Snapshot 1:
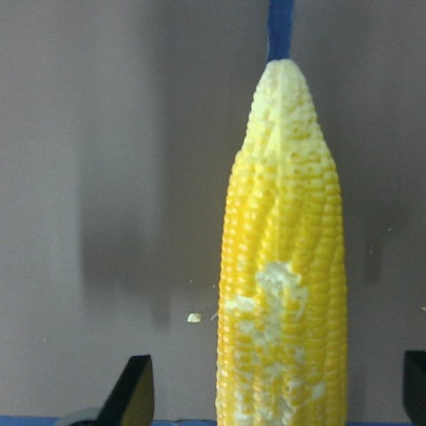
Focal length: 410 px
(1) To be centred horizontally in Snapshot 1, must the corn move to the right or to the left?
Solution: left
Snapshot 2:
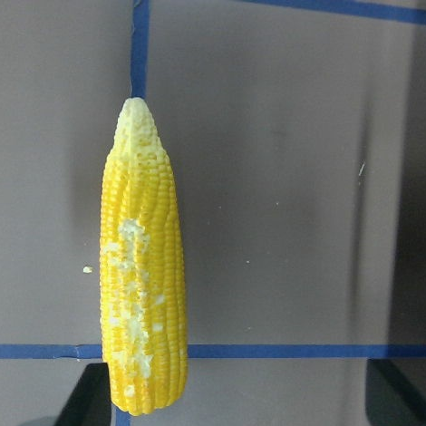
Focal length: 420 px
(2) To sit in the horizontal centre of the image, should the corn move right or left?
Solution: right
